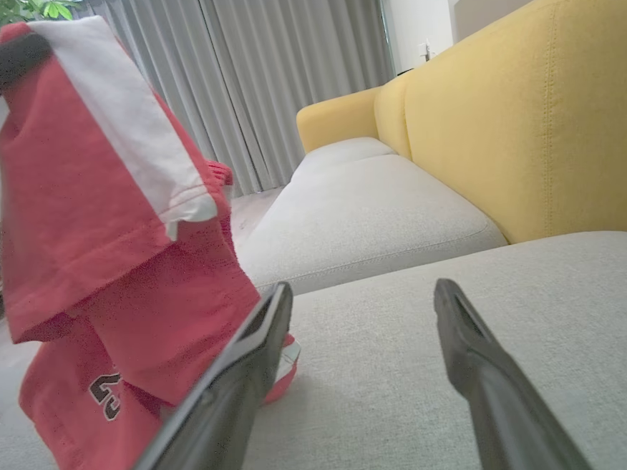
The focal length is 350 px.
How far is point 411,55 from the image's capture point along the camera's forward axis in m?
2.474

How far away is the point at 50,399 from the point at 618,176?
2.286ft

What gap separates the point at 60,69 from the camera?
19.0 cm

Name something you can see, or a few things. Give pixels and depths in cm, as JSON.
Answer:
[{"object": "yellow backrest", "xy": [565, 107], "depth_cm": 46.6}]

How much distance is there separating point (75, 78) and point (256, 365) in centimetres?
18.5

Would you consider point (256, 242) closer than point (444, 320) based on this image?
No

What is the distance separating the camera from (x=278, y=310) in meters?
0.097

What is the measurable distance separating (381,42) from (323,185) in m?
2.763

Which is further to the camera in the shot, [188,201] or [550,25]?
[550,25]

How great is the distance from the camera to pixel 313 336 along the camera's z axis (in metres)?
0.342

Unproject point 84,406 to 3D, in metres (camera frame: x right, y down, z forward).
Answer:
(-0.151, 0.114, 0.241)

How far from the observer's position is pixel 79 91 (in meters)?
0.191

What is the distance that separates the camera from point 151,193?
0.617 ft

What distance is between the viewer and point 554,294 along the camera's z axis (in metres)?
0.300

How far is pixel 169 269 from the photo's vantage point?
207mm

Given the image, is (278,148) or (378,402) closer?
(378,402)

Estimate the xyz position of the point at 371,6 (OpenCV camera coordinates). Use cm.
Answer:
(52.6, -203.5, 324.2)

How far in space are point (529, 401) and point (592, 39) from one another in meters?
0.581
